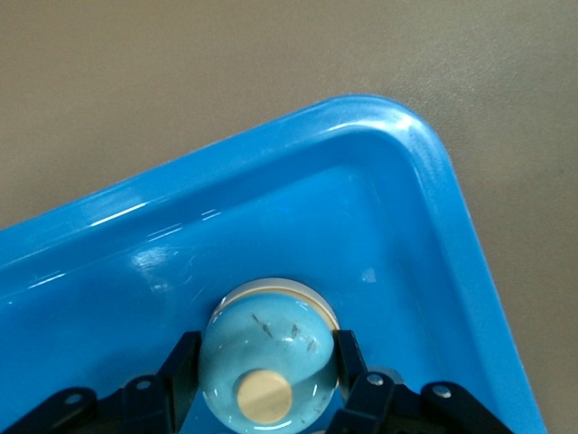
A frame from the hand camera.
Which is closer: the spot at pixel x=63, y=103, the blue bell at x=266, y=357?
Looks like the blue bell at x=266, y=357.

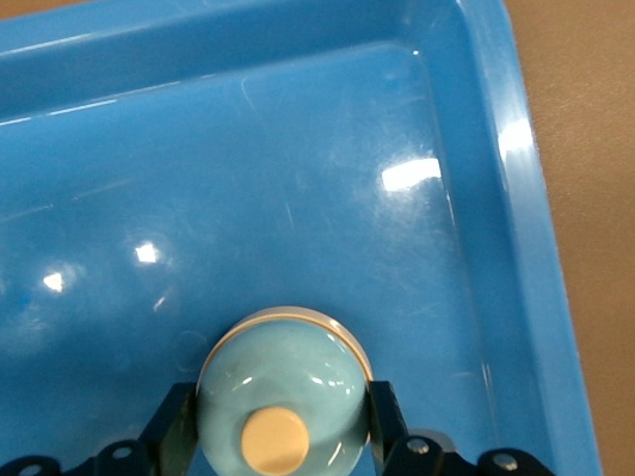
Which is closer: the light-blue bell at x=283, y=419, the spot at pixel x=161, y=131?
Looks like the light-blue bell at x=283, y=419.

